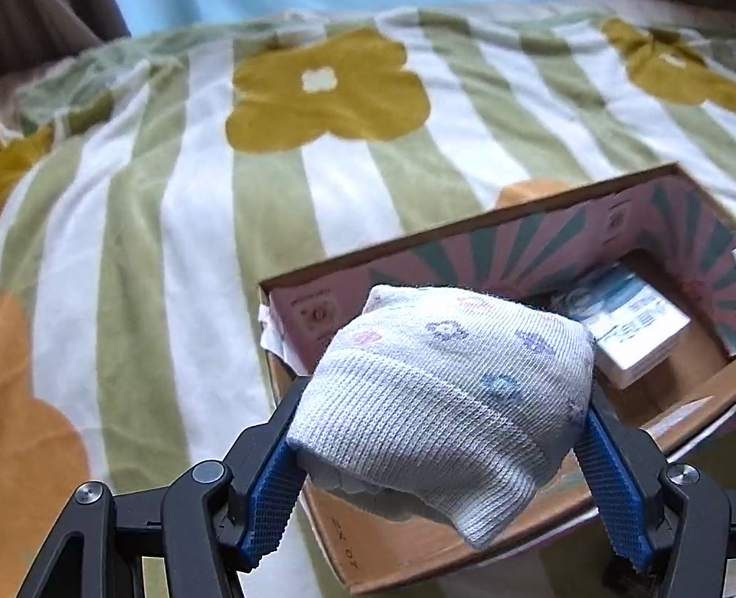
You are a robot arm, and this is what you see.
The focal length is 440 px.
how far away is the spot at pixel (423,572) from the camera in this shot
15.3 cm

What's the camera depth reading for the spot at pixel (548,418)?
8.9 cm

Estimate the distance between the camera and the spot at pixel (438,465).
8.6 cm

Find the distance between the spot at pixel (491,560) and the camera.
15.5 cm

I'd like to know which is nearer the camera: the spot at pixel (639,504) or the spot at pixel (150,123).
the spot at pixel (639,504)

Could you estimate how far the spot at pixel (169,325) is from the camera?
32.0 cm

